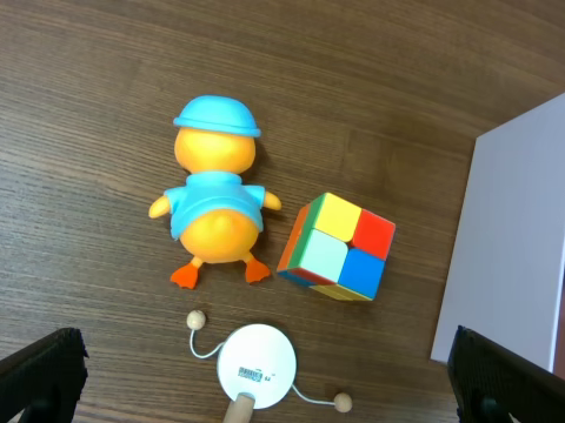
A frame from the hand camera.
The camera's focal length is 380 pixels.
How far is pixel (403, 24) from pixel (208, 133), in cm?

22.9 cm

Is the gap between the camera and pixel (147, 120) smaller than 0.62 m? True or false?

true

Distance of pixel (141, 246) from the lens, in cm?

24.2 cm

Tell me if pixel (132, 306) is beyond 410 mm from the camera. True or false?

false

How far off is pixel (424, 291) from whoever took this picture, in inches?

11.4 in

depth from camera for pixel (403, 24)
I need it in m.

0.344 m

